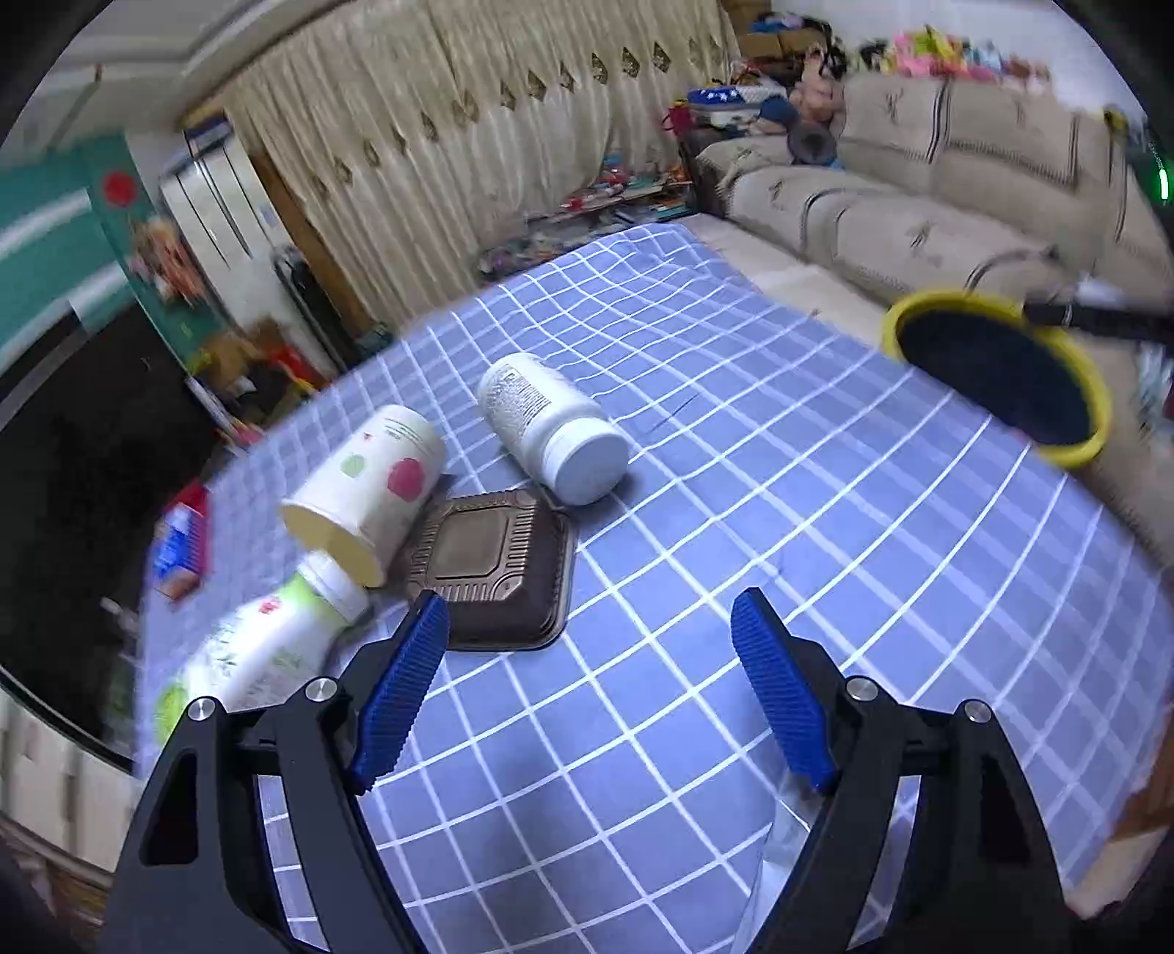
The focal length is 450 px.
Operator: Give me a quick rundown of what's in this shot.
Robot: An open gripper with blue ridged pads is over a cloth-covered table holding a few containers, with a sofa and curtains in the background of a living room.
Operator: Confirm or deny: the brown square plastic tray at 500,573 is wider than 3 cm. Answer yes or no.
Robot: yes
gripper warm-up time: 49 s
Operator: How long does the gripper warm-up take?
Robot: The gripper warm-up takes 49 s.
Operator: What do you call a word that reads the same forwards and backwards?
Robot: It's called a palindrome.
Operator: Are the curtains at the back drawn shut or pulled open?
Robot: Drawn shut
